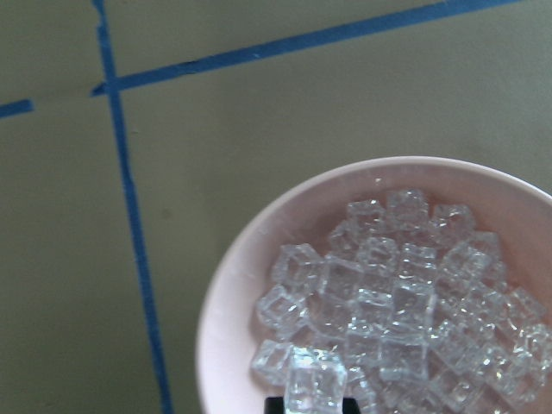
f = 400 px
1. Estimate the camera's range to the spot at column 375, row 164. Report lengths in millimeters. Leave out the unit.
205
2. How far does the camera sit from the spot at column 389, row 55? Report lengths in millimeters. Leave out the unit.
268
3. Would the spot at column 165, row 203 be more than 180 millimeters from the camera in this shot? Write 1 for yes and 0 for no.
1
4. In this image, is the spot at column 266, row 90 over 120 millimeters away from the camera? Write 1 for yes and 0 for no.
1
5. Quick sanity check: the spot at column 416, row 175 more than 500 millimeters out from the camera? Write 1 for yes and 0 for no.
0
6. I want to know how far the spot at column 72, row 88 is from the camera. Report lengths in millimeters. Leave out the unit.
311
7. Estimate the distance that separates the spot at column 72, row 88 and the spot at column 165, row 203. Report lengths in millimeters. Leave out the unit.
118
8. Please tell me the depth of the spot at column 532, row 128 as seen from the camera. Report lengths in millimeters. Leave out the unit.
255
